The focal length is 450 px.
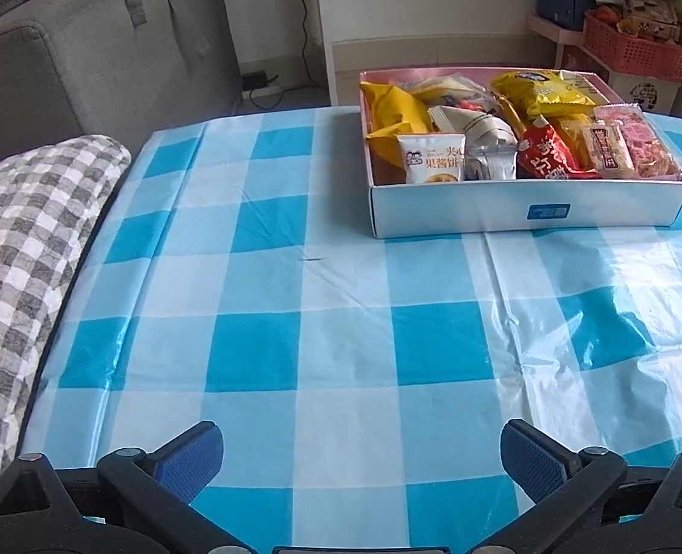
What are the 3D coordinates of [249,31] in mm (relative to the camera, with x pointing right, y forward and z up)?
(-258, 1102, 684)

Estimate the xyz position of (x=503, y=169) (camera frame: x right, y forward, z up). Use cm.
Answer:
(11.1, 29.4, 7.6)

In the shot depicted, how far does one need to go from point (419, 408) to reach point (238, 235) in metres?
0.187

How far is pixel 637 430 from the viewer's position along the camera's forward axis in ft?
0.663

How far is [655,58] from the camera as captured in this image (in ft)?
2.706

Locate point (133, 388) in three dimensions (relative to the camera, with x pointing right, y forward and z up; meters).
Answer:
(-0.129, 0.253, -0.067)

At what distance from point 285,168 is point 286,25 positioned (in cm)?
94.8

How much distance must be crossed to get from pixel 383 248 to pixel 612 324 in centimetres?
16.3

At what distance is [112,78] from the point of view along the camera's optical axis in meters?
0.459

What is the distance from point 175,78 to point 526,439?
0.735m

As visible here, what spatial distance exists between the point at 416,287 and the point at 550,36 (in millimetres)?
1166

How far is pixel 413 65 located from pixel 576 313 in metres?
1.209

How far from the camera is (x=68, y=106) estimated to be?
1.268 feet

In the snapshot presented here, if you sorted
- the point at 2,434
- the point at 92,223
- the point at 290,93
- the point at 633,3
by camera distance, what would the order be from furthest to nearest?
the point at 290,93 → the point at 633,3 → the point at 92,223 → the point at 2,434

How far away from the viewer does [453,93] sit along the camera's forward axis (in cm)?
33.9

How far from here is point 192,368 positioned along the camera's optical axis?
0.261 metres

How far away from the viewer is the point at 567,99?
311 mm

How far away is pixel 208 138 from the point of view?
1.411ft

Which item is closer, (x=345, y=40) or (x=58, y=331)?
(x=58, y=331)

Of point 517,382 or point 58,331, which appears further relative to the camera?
point 58,331

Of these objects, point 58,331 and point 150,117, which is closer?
point 58,331

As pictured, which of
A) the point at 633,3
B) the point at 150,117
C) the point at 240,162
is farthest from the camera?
the point at 633,3

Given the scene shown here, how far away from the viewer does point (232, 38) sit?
3.619 ft
